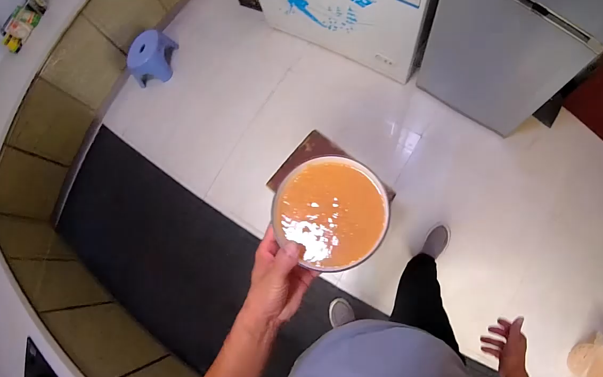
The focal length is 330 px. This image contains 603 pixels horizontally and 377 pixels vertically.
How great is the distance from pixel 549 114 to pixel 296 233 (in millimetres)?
1684

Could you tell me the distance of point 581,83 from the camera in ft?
3.73

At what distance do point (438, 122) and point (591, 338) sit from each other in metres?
1.43

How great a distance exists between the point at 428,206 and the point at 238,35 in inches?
59.32

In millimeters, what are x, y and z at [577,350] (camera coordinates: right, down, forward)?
(1393, 832, 1082)

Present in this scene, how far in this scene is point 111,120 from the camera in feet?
6.44

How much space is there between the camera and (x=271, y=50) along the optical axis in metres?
1.81

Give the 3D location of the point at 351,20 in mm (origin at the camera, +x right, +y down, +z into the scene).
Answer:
(195, -765, 1332)

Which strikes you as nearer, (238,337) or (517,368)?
(238,337)

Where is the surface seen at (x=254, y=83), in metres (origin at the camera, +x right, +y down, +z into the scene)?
(-0.286, -0.603, 1.823)

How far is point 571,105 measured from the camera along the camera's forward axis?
1.32 metres

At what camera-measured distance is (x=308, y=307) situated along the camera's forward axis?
1.47 meters

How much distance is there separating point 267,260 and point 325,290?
1151 millimetres

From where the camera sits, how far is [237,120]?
1820 millimetres

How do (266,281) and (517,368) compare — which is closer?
(266,281)

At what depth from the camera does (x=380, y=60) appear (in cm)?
147.9

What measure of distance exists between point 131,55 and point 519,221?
7.861 ft

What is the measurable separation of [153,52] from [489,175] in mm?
2017

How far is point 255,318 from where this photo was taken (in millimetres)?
387

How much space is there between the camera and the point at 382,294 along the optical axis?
1.37 meters
